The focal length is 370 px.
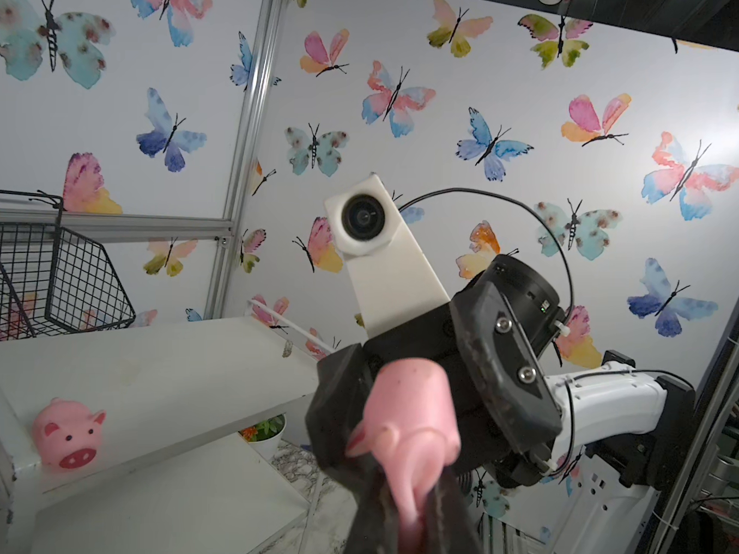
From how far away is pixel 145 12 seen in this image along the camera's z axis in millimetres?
569

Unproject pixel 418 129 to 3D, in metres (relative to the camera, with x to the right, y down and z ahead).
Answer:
(0.101, -0.276, 0.720)

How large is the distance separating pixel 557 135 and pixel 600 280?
26.3 centimetres

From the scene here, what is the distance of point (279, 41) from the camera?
2.587ft

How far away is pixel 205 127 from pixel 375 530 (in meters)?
0.80

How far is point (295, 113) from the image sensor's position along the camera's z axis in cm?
79.7

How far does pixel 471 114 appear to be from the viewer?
0.68 metres

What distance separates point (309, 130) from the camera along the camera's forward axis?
0.79 metres

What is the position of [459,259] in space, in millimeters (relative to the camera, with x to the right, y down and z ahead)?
(187, -35, 736)

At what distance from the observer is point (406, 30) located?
70.3cm

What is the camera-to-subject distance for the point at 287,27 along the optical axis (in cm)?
78.0

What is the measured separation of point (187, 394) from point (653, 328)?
740 mm

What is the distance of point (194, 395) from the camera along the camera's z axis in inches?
14.05

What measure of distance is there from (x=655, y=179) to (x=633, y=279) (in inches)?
6.69

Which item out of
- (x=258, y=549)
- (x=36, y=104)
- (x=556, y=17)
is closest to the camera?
(x=258, y=549)

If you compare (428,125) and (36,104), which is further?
(428,125)

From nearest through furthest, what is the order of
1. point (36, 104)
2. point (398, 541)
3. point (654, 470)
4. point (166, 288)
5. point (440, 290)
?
point (398, 541) < point (440, 290) < point (654, 470) < point (36, 104) < point (166, 288)

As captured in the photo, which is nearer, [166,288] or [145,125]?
[145,125]

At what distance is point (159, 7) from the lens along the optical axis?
584 millimetres

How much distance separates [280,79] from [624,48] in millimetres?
663

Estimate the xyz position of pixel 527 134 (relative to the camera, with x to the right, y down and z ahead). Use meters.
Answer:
(0.297, -0.251, 0.657)

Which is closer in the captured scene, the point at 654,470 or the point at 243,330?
the point at 654,470

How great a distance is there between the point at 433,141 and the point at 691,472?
0.72 metres
